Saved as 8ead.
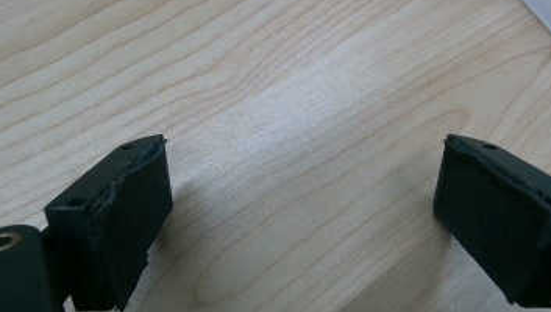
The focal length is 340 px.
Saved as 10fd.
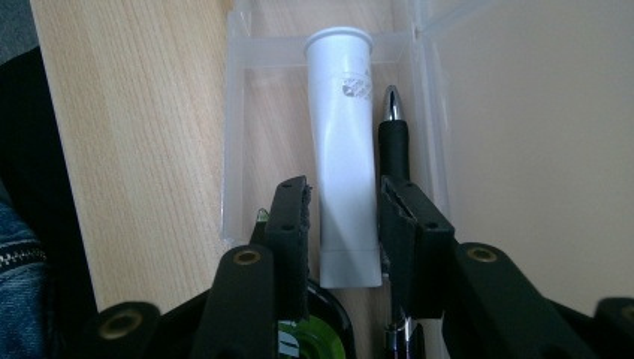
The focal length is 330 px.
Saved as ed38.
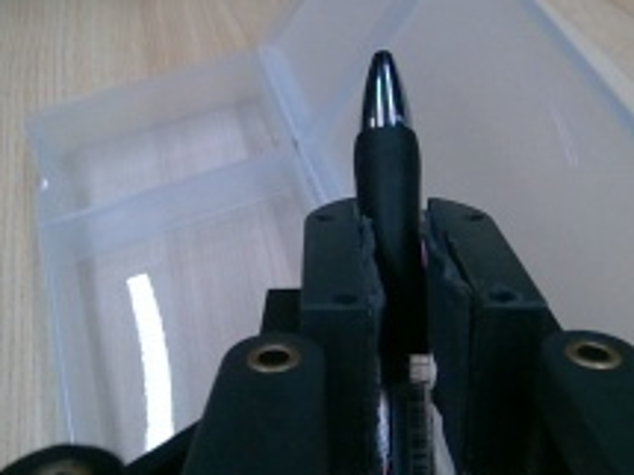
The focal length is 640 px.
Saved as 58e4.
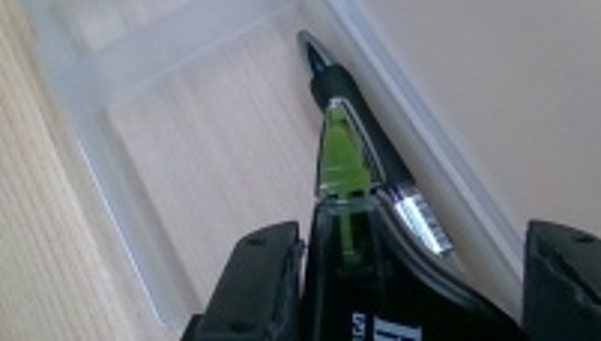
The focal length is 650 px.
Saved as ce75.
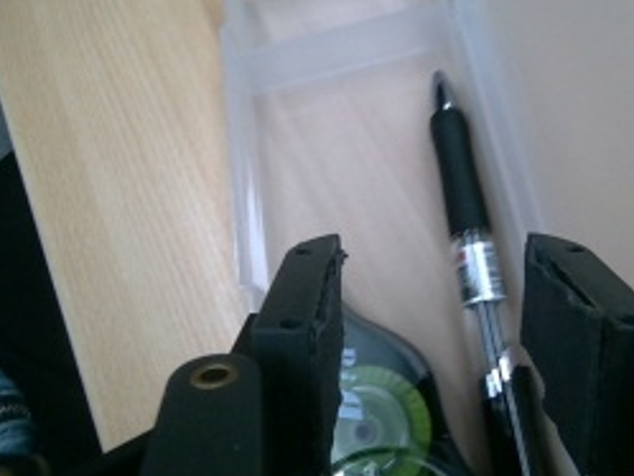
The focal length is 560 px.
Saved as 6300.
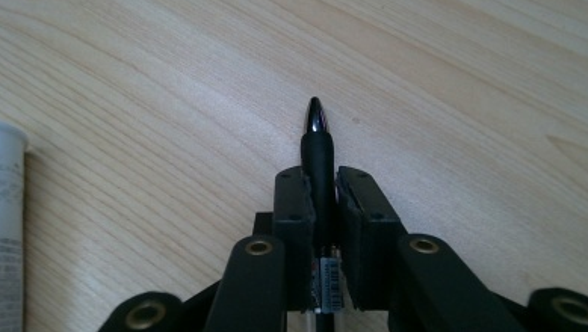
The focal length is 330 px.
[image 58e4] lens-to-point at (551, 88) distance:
17 centimeters
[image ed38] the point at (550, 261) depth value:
17 centimeters
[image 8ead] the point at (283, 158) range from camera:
11 centimeters
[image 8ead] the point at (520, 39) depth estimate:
13 centimeters
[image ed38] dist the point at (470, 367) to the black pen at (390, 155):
4 centimeters
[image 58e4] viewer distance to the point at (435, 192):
16 centimeters
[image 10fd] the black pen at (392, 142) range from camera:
12 centimeters
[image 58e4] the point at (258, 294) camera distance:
8 centimeters
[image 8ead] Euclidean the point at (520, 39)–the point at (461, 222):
9 centimeters
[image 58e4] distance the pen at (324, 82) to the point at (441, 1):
4 centimeters
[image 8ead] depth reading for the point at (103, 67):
12 centimeters
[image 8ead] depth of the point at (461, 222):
8 centimeters
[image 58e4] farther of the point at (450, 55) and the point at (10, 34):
The point at (10, 34)
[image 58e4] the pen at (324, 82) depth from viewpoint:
17 centimeters
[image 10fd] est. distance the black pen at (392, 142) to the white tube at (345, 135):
4 centimeters
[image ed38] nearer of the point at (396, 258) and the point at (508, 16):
The point at (396, 258)
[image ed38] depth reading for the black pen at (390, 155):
10 centimeters
